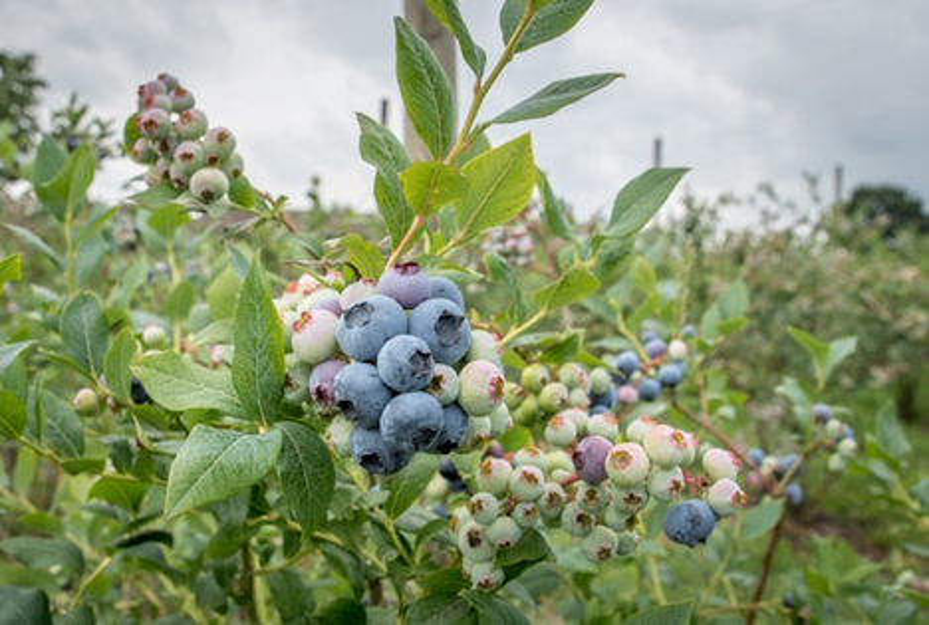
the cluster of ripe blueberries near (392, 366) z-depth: 0.223 metres.
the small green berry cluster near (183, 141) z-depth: 0.332 metres.
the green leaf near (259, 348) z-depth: 0.235 metres.
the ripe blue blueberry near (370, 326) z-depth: 0.228 metres.
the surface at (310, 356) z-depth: 0.241 metres.
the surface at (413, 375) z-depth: 0.225 metres.
